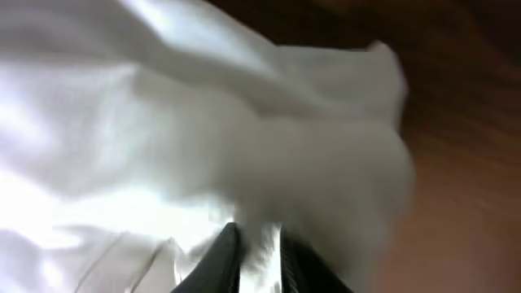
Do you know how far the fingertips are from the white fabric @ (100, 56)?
9.3 centimetres

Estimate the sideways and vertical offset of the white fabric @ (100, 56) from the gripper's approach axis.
left: 6.2 centimetres; up: 6.0 centimetres

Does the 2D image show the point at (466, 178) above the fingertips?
yes

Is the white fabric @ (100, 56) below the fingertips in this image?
no

